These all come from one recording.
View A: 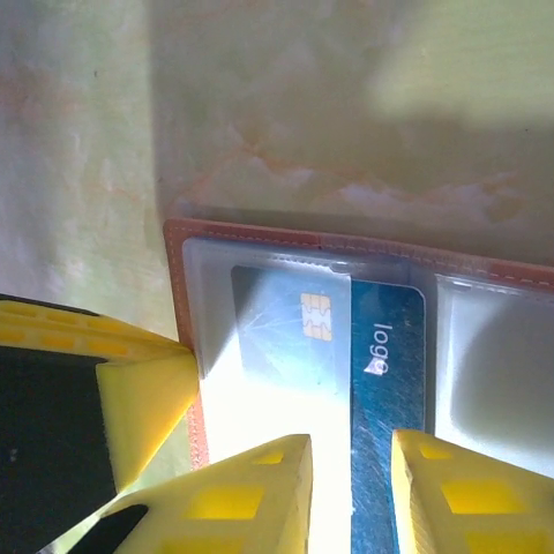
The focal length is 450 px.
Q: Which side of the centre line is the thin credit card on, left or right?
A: right
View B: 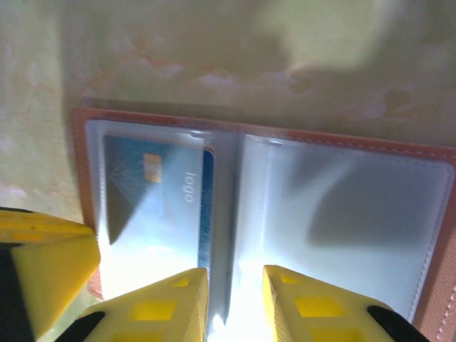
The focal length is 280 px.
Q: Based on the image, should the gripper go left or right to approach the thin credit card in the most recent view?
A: left
